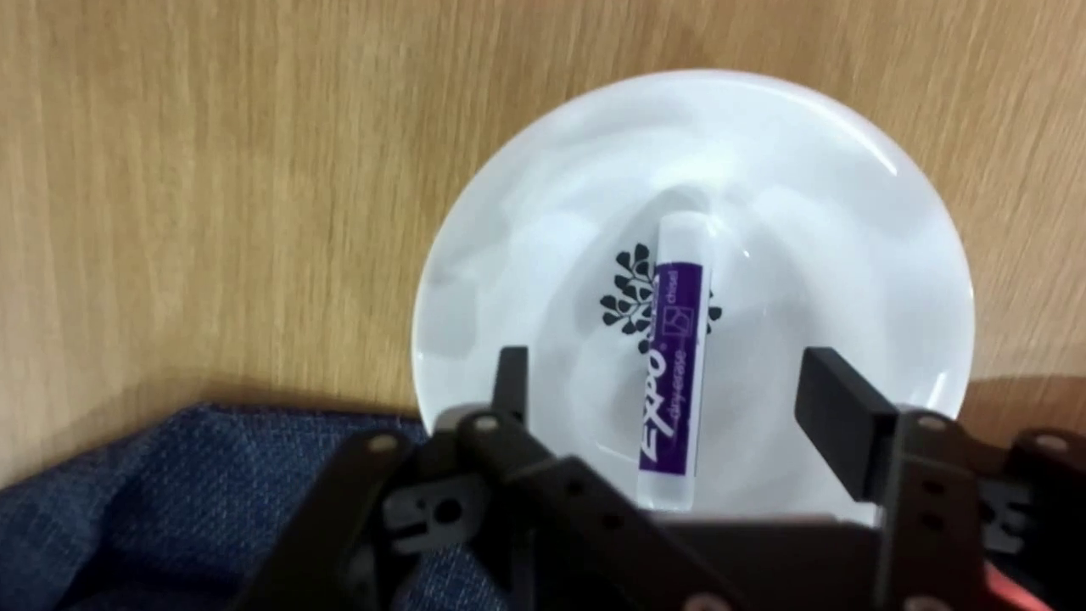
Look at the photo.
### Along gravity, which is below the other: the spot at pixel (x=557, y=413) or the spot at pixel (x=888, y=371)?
The spot at pixel (x=557, y=413)

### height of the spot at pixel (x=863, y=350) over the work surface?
Approximately 3.8 cm

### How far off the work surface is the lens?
Approximately 21.7 cm

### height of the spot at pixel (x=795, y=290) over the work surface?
Approximately 1.6 cm

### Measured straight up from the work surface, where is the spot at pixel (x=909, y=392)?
Approximately 5.3 cm

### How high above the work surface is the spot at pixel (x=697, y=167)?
Approximately 2.7 cm

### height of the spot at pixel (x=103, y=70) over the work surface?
Approximately 0.0 cm

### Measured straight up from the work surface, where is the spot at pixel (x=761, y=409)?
Approximately 1.8 cm

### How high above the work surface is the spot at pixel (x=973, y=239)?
Approximately 0.0 cm

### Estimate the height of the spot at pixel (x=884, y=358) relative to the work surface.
Approximately 4.4 cm

